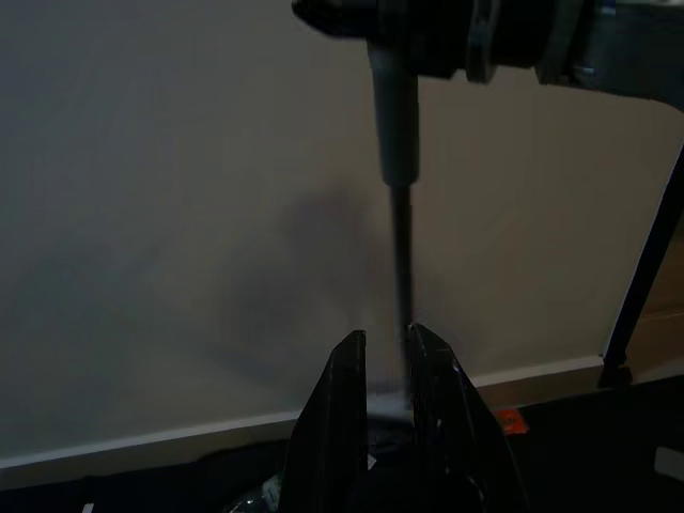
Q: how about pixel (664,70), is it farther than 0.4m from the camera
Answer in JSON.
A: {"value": false}
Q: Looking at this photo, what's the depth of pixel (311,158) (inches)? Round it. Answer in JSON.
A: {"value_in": 18}
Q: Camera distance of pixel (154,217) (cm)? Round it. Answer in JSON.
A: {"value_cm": 51}
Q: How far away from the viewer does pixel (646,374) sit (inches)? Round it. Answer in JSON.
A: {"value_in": 32}
